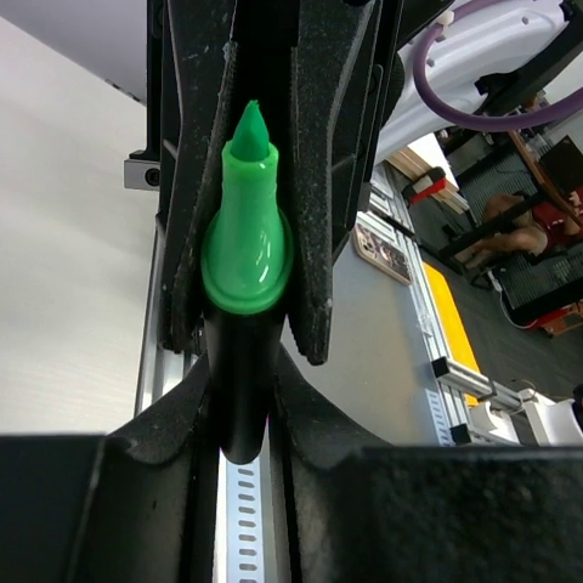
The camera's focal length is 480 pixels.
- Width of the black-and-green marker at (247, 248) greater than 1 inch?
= no
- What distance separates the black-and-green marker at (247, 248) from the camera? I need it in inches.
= 2.8
